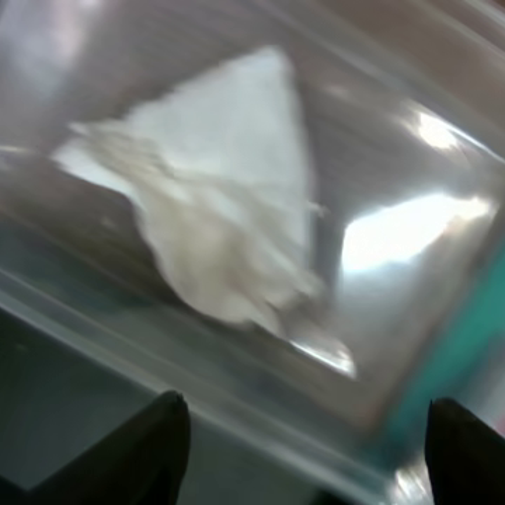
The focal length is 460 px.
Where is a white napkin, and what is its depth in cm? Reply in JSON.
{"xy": [204, 153], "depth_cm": 23.4}
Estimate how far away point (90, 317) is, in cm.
27.5
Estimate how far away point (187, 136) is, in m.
0.228
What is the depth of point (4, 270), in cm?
27.1
